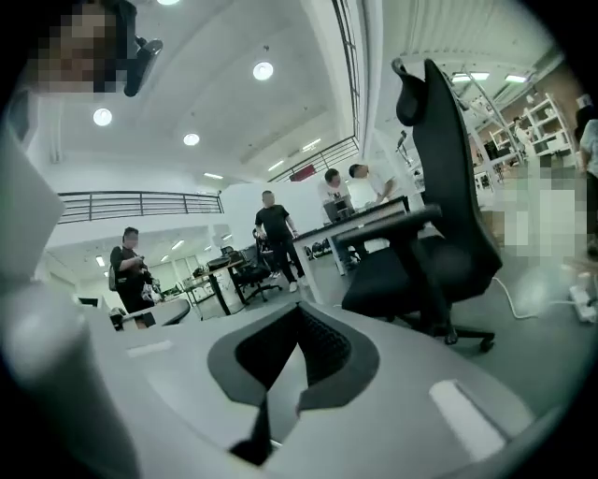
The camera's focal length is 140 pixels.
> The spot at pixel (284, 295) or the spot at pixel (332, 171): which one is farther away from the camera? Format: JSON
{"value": "spot at pixel (284, 295)"}
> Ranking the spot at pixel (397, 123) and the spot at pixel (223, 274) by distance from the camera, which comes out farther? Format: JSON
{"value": "spot at pixel (223, 274)"}
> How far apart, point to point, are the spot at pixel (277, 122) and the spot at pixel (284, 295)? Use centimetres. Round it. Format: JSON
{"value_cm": 633}
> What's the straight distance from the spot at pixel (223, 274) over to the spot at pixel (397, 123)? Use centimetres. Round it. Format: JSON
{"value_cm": 734}
